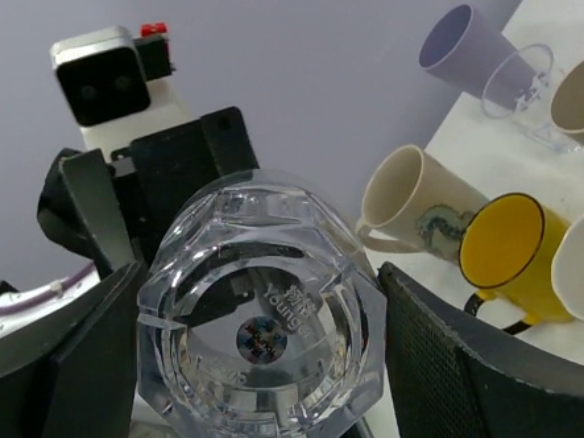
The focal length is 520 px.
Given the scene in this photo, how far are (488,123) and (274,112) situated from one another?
0.292m

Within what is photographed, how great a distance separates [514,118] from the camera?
51.6 cm

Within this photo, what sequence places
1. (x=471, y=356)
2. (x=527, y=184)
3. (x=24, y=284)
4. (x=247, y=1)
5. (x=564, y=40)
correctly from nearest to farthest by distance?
1. (x=471, y=356)
2. (x=527, y=184)
3. (x=564, y=40)
4. (x=247, y=1)
5. (x=24, y=284)

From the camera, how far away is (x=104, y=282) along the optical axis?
0.126 m

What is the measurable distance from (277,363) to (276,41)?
0.658 metres

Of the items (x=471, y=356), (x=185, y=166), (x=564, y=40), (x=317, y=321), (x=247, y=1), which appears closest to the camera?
(x=471, y=356)

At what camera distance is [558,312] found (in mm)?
433

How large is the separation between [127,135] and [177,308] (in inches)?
6.80

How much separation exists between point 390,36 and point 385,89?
0.076 metres

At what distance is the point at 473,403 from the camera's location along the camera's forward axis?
0.070m

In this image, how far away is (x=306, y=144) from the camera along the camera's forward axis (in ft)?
2.570

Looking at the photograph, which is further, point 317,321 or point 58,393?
point 317,321

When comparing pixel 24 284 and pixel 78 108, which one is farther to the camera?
pixel 24 284

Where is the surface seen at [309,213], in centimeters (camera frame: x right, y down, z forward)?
(0.4, -0.2, 14.0)

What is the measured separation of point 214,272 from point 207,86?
643 millimetres

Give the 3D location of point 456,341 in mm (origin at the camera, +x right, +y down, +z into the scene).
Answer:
(26, 19, 85)

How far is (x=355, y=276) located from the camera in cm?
12.1

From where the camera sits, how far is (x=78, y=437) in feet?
0.307

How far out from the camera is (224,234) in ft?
0.415

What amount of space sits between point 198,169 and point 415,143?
2.020 ft

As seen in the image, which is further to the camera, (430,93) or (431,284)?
(430,93)

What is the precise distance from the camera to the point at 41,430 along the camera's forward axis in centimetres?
7.9

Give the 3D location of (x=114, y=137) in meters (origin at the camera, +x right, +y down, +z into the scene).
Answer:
(-0.095, -0.043, 0.269)
